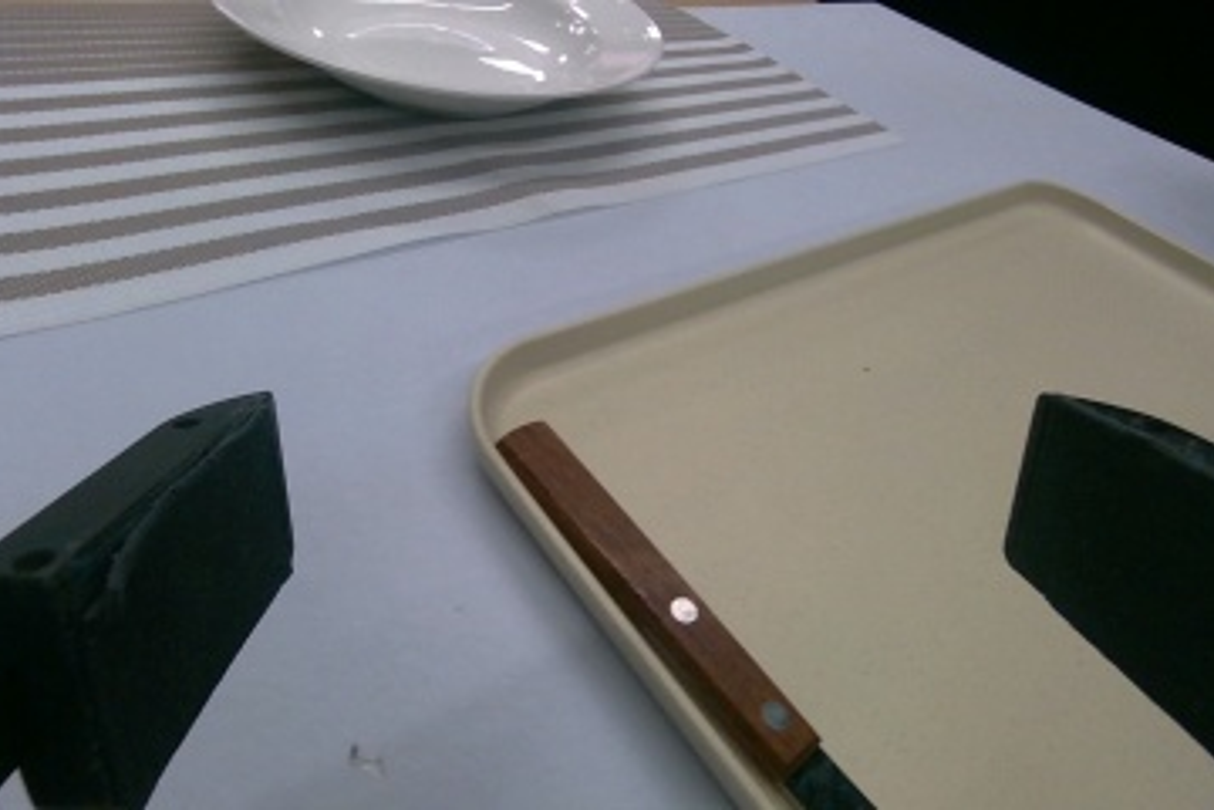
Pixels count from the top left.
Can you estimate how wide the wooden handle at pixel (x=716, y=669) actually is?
Side to side, the width of the wooden handle at pixel (x=716, y=669) is about 1.4 centimeters.
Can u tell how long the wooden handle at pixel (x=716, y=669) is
A ruler laid along the wooden handle at pixel (x=716, y=669) would read about 9.5 centimeters.
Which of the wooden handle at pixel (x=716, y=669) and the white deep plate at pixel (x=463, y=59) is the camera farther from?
Of the wooden handle at pixel (x=716, y=669) and the white deep plate at pixel (x=463, y=59), the camera is farther from the white deep plate.
